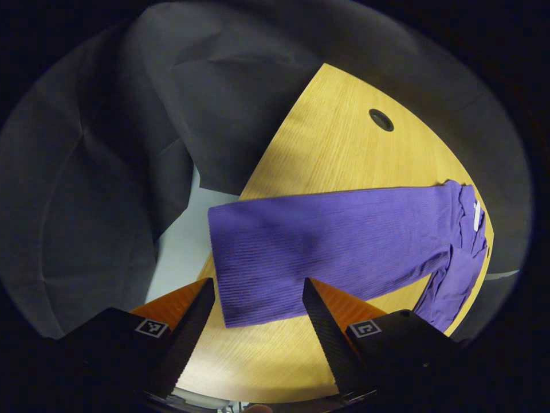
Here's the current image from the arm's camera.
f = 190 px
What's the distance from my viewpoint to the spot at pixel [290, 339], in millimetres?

Roughly 156 mm.

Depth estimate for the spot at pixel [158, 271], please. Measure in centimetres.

Roughly 72.4 cm.

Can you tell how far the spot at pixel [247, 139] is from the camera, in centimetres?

Roughly 53.1 cm.

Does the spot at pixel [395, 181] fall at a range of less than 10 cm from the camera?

No.

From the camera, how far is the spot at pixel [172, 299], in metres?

Roughly 0.092 m.

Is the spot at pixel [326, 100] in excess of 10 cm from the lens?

Yes.

